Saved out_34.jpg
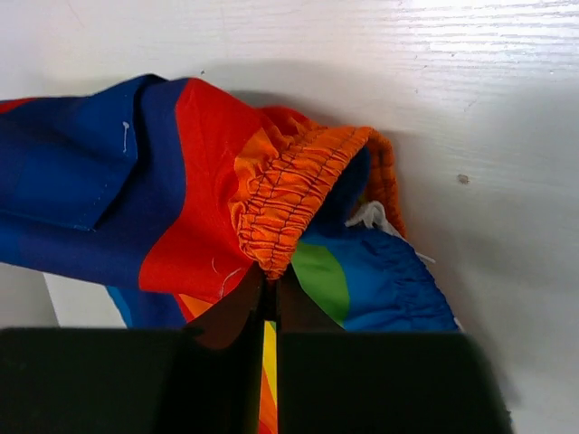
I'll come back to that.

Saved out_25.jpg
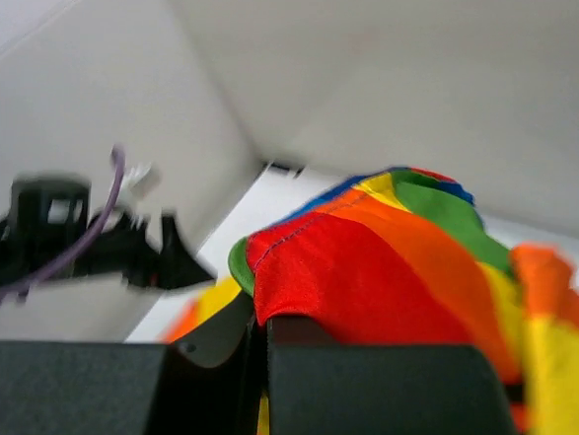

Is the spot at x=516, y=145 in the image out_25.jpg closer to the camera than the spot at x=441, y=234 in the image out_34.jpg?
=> no
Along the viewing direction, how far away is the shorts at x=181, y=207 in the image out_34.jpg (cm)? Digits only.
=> 19.0
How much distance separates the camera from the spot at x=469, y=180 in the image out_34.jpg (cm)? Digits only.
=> 19.0
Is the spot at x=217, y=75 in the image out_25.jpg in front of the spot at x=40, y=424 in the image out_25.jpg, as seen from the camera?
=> no
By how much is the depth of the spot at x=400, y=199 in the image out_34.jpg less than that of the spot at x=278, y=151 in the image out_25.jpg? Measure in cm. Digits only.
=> 79.9
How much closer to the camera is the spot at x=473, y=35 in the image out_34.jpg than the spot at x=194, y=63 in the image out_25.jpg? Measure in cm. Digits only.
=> 69.6
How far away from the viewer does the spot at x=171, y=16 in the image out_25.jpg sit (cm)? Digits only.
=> 79.2
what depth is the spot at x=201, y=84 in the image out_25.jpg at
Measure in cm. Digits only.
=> 89.2
